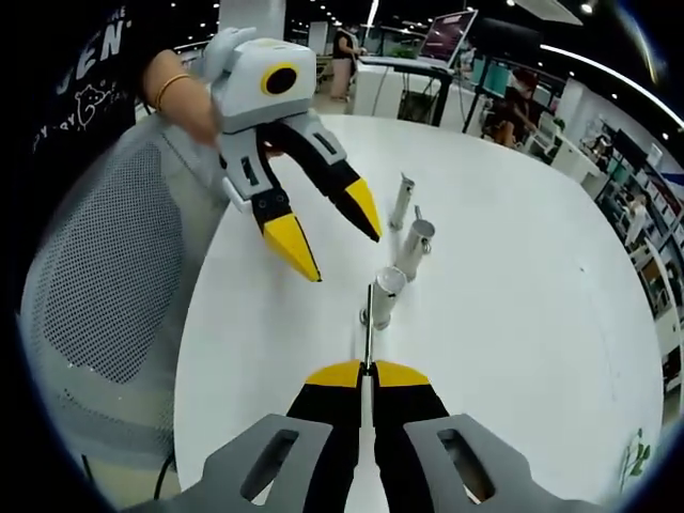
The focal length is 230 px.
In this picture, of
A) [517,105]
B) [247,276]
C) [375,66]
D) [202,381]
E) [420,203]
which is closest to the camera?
[202,381]

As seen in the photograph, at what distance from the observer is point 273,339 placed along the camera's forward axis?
17.1cm

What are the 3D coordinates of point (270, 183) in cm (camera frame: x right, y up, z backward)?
(-5.6, 5.1, -13.6)

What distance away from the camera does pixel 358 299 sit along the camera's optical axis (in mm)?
200

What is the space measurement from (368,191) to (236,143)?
106 millimetres

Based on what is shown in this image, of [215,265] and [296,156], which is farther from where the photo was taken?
[215,265]

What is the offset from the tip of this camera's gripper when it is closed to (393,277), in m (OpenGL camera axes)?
(0.019, 0.052, -0.014)

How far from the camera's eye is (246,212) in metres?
0.132

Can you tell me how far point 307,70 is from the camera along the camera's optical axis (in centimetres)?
11.1

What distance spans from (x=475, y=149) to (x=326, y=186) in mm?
496

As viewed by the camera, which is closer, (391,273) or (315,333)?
(391,273)

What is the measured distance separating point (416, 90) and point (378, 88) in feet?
1.093

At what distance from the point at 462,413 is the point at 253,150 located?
0.853 ft

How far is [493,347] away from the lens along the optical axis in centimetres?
17.9

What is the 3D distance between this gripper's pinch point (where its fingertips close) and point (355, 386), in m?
0.044

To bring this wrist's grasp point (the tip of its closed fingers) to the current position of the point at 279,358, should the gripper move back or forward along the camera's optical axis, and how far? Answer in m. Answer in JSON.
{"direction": "forward", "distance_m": 0.036}

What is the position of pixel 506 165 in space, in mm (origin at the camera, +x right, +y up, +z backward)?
(382, 244, -448)

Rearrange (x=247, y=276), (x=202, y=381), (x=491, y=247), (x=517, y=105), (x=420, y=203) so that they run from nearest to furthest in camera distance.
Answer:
(x=202, y=381) < (x=247, y=276) < (x=491, y=247) < (x=420, y=203) < (x=517, y=105)

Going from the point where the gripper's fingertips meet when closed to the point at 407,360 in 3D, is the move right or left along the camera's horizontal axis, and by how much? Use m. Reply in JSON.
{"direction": "right", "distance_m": 0.038}

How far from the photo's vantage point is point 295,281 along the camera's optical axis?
8.08 inches

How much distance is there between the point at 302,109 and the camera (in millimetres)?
152

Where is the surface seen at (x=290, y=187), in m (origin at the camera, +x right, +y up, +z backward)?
(-0.090, 0.100, -0.289)

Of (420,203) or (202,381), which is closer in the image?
(202,381)

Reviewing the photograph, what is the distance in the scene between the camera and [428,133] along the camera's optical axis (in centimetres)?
47.6

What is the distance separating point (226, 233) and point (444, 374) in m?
0.267

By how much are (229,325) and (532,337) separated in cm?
31.0

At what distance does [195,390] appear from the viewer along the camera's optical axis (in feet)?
0.428
